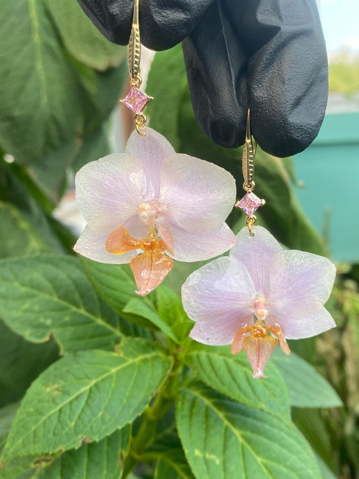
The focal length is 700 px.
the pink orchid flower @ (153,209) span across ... 43 mm
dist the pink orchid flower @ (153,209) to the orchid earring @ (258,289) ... 37 mm
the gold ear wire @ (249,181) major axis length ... 34 mm
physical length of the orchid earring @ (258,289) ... 73 mm
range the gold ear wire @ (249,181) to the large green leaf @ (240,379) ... 87 mm
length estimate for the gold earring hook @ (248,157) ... 22 mm
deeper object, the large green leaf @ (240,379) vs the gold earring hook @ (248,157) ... The large green leaf
